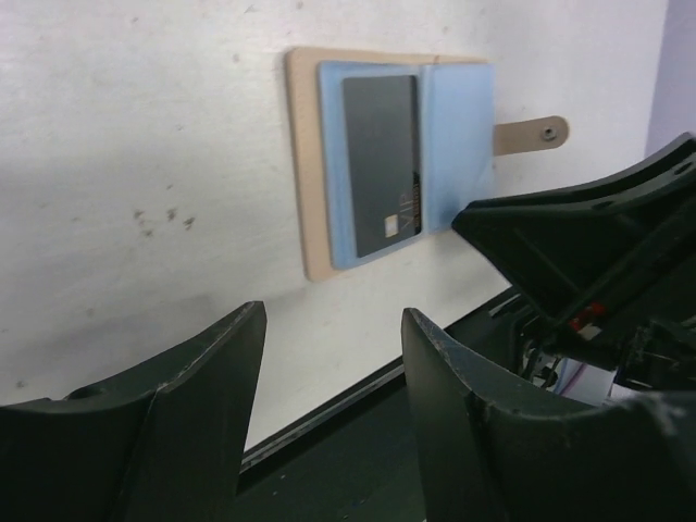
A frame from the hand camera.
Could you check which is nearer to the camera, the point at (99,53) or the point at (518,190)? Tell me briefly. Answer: The point at (99,53) is in front.
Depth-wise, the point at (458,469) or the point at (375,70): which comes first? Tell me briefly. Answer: It looks like the point at (458,469) is nearer.
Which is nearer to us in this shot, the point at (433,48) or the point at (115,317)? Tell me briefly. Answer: The point at (115,317), by the look of it.
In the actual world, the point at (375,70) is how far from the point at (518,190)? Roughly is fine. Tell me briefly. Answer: Roughly 19 centimeters in a straight line.
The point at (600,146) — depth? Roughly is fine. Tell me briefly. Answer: About 46 centimeters.
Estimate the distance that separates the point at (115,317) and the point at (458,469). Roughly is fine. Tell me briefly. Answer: The distance is about 13 centimeters.
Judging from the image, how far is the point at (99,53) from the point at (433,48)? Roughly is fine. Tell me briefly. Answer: The distance is about 18 centimeters.
